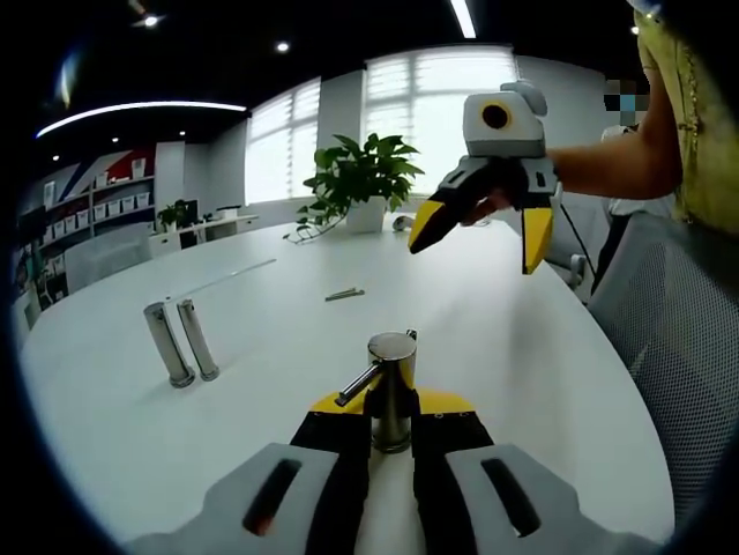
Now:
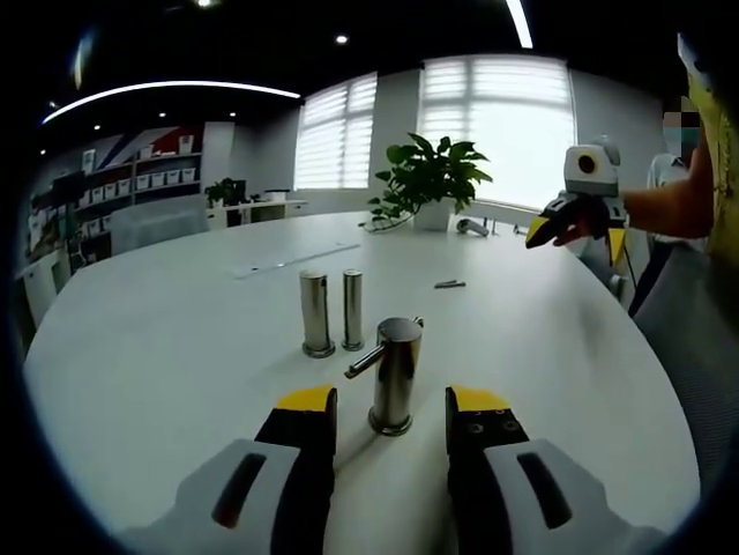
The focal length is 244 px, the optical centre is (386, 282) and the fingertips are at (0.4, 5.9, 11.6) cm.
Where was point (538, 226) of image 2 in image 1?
[430, 213]
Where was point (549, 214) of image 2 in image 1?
[443, 195]
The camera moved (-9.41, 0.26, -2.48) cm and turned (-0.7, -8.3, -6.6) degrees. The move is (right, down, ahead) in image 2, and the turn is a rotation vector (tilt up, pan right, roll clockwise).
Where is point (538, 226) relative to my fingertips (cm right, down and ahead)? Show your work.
Match in image 1: (430, 213)
Lens distortion: too large to triangulate
Estimated depth ~ 23.8 cm
Right of the camera ~ 17.5 cm
Down from the camera ~ -6.5 cm
From the fingertips = (right, down, depth) - fingertips = (17.5, -6.5, 23.8) - (0.4, 5.9, 11.6) = (17.1, -12.4, 12.2) cm
Between the fingers? no
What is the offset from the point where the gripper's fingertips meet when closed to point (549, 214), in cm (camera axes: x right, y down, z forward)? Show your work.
Match in image 1: (443, 195)
Lens distortion: too large to triangulate
Estimated depth ~ 23.7 cm
Right of the camera ~ 19.3 cm
Down from the camera ~ -8.1 cm
From the fingertips = (right, down, depth) - fingertips = (19.3, -8.1, 23.7) - (0.4, 5.9, 11.6) = (18.9, -14.0, 12.1) cm
Between the fingers? no
